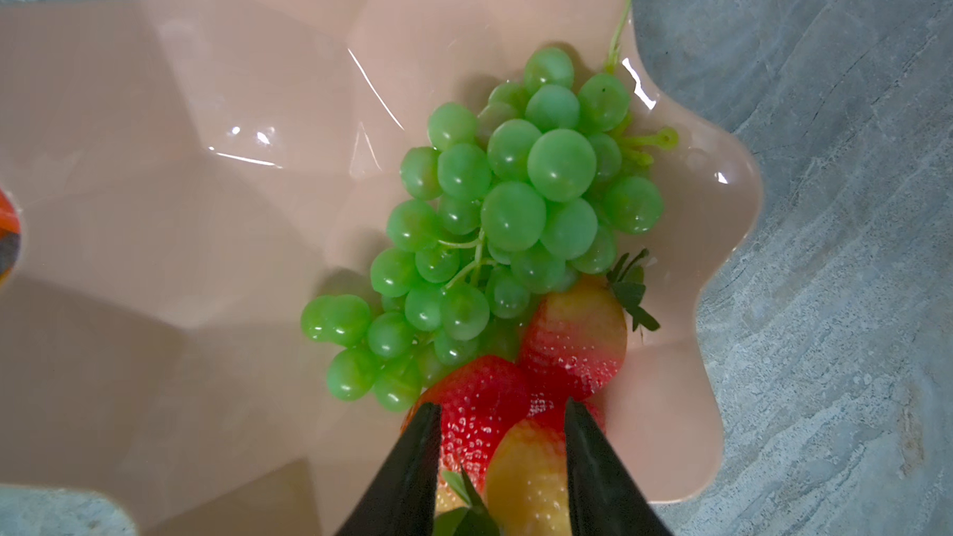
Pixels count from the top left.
Vertical direction in the photo, the pink bowl at [198, 154] to the strawberry at [472, 428]: down.
best vertical move in the frame to get closer to the grapes: up
Moving the pink bowl at [198, 154] over to the grapes requires a horizontal shift in the frame to the right.
The strawberry at [472, 428] sits, compared with the pink bowl at [198, 154], to the right in the photo.
